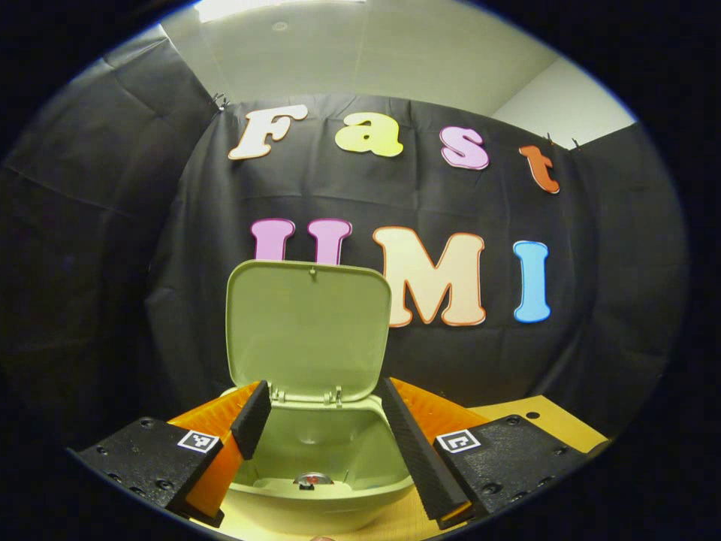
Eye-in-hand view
Query: Find out if the point at (276,272) is farther than 4 in from the camera
(Y/N)
Result: Y.
Query: Where along the depth axis is the point at (363,109), counting from the camera? A rough figure will do.
Result: 28 in.
Query: Which one is deeper in the image, the point at (155,195) or the point at (297,109)?
Result: The point at (297,109).
Query: What depth does the camera see the point at (179,188) at? A rough figure will do.
Result: 24 in.
Query: For the log: distance between the point at (249,182) and the point at (363,109)? A rough figure will do.
Result: 21 in.
Query: Give me the depth of the point at (249,182). A rough figure will do.
Result: 26 in.
